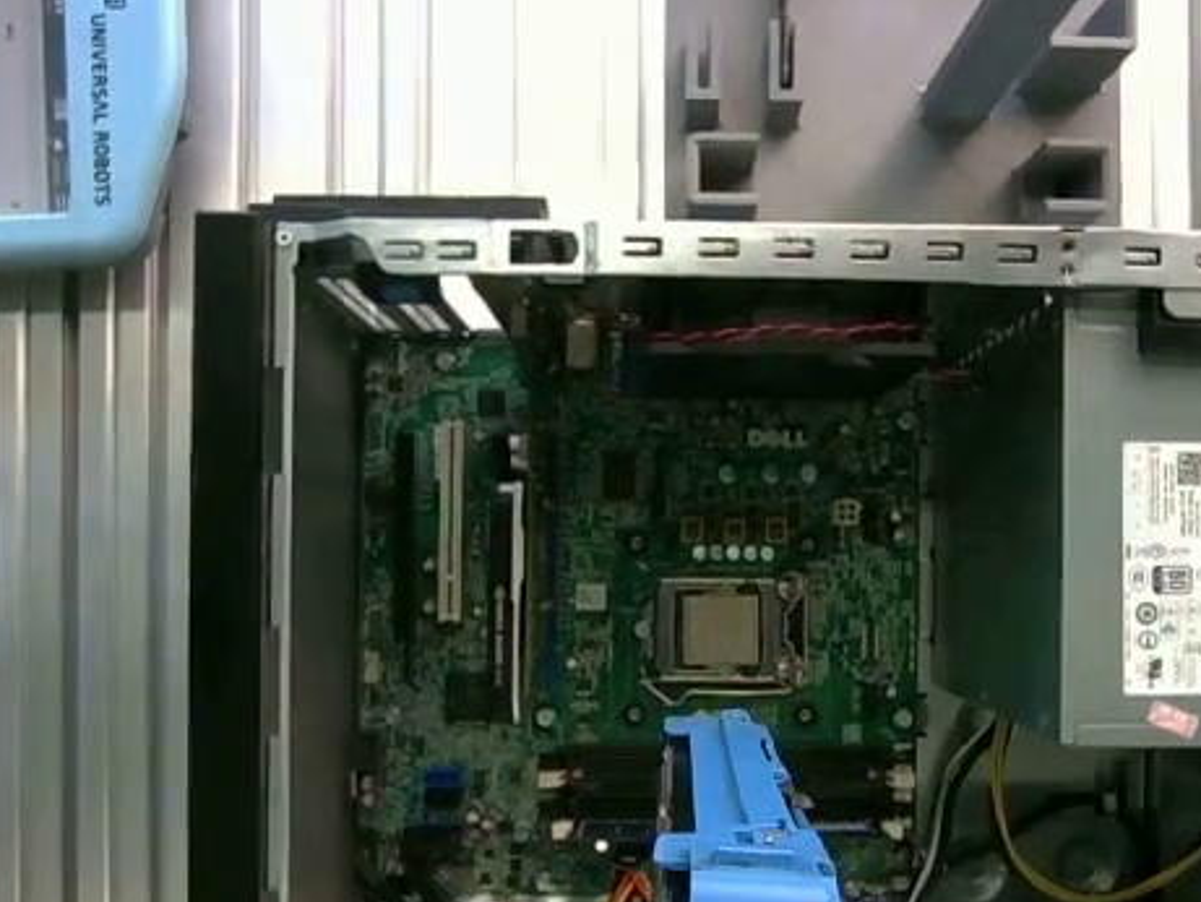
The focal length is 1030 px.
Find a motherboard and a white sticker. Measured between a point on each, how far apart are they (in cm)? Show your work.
Motherboard: pixel (600, 556), depth ≈ 45.0 cm
White sticker: pixel (1189, 491), depth ≈ 31.5 cm
Offset across the image ≈ 19.2 cm
Depth offset = 45.0 - 31.5 = 13.5 cm
Straight-line distance = sqrt(offset across the image^2 + depth offset^2) = sqrt(19.2^2 + 13.5^2) = 23.5 cm
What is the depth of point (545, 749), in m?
0.447
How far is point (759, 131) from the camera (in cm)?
46.1
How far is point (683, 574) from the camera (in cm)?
45.0
